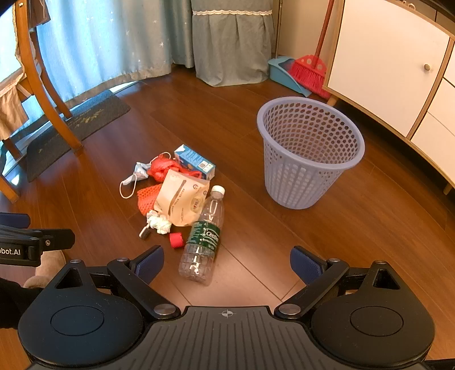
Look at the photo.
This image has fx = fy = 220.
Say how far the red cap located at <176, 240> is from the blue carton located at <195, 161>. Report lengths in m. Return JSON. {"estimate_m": 0.230}
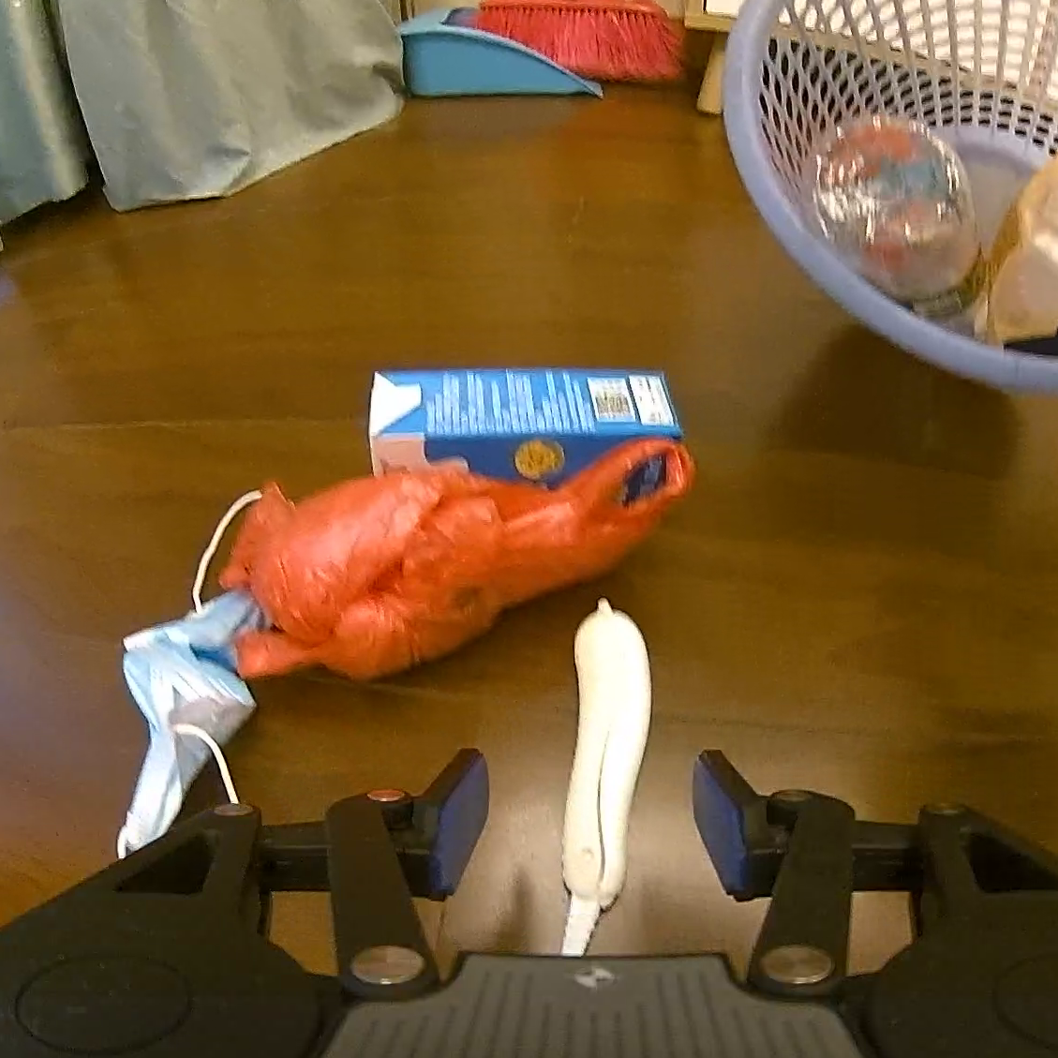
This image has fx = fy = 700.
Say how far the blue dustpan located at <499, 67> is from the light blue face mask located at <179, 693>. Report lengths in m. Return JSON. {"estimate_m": 0.788}
